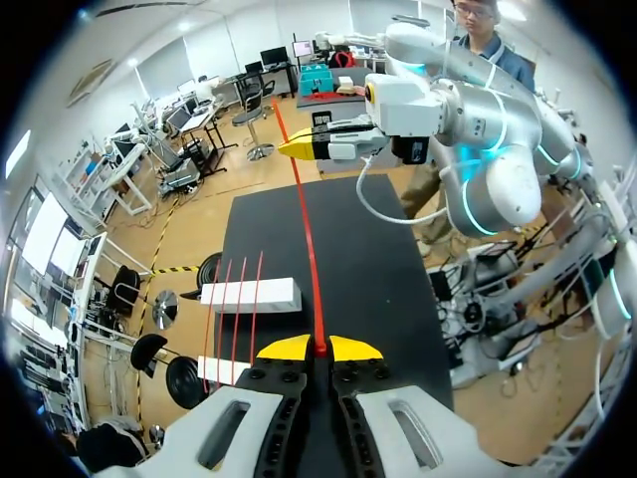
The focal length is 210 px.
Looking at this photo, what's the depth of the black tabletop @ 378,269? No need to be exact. approximately 634 millimetres
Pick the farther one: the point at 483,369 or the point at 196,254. the point at 196,254
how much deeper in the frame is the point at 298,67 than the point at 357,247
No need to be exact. approximately 2398 millimetres
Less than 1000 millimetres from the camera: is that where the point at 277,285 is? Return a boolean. true
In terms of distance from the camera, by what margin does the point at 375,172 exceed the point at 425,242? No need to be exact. approximately 465 millimetres
